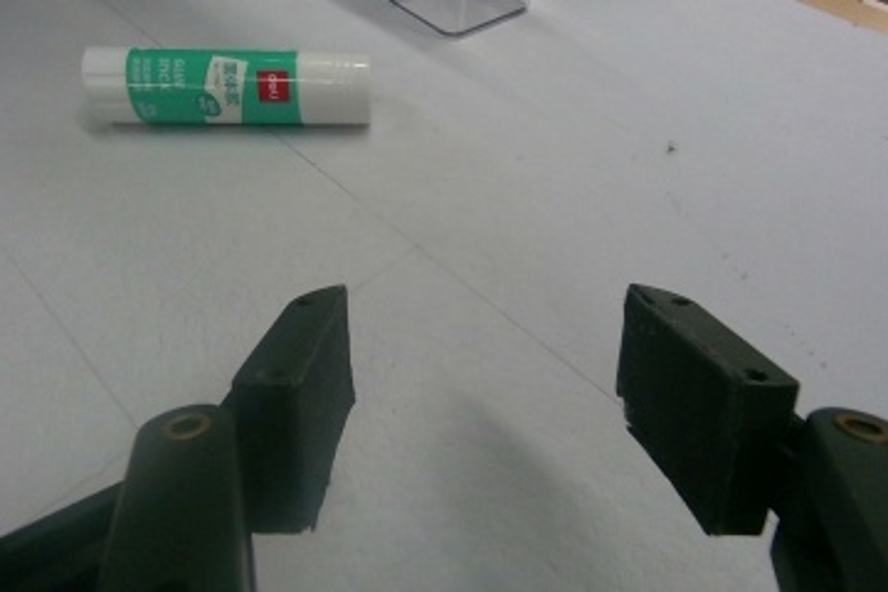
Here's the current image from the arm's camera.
I'm wondering whether the glue stick is less wide than 4 cm. (yes/no) Answer: yes
How long is the glue stick? Give it in cm. Answer: 9.5 cm
What's the camera depth reading for the glue stick? Give it in cm. Answer: 18.2 cm
